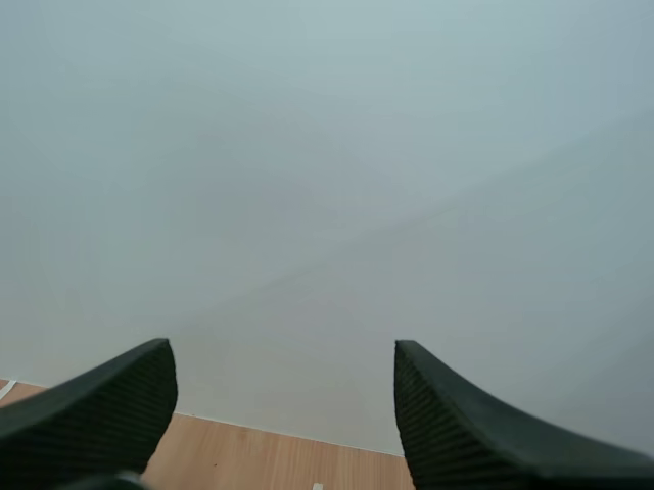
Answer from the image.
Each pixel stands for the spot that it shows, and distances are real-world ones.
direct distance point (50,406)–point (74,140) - 376 millimeters.
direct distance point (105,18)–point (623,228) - 475 millimeters.
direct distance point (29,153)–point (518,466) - 472 millimeters.
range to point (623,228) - 351 millimeters.
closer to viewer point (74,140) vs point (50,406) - Point (50,406).
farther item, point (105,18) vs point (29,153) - Point (29,153).
